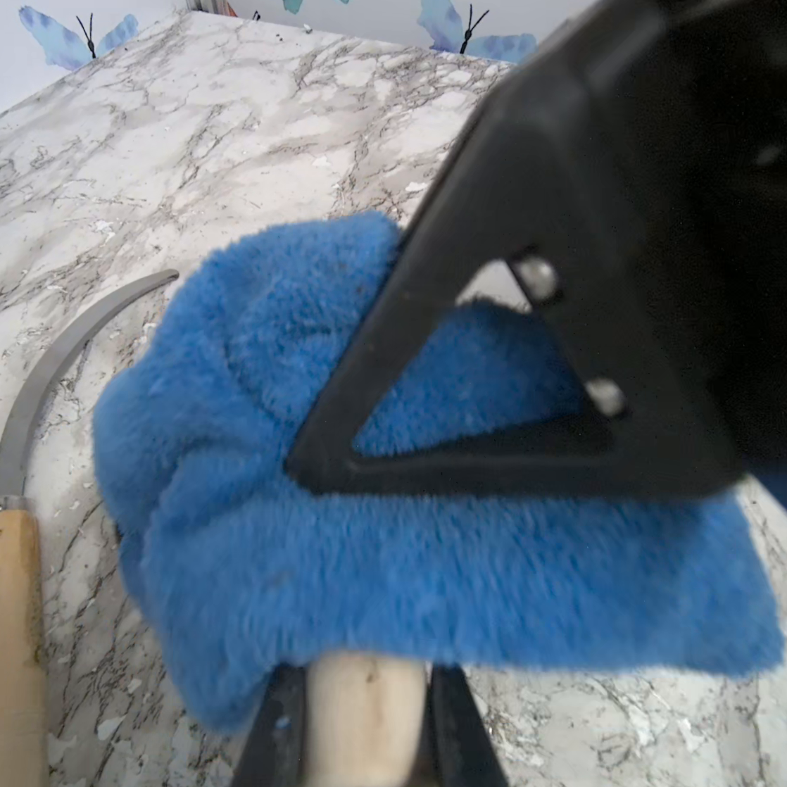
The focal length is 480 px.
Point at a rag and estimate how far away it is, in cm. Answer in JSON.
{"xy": [397, 571], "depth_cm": 8.2}
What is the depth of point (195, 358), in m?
0.092
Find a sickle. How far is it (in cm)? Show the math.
Location: (366, 738)
Endpoints: (306, 740), (420, 740)
Apparent size = 420 − 306 = 114 px
Physical size ≈ 1.8 cm
Depth = focal length × physical size / apparent size = 480 × 1.8 / 114 = 7.6 cm
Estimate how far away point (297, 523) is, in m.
0.087
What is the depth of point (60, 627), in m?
0.187
